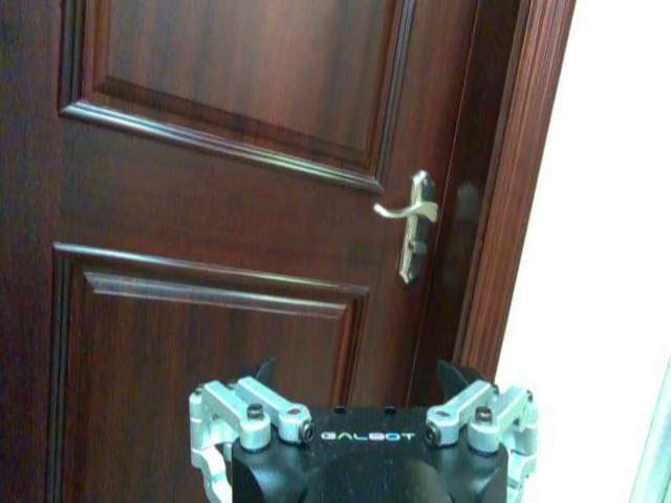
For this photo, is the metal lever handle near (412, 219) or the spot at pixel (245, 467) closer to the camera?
The spot at pixel (245, 467) is the nearer one.
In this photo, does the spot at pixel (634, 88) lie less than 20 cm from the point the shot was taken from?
no
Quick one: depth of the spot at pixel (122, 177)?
Estimated at 45.1 cm.
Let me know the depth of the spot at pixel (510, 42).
Somewhere near 51.2 cm.
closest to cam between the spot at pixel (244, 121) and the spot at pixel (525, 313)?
The spot at pixel (244, 121) is nearer the lens.
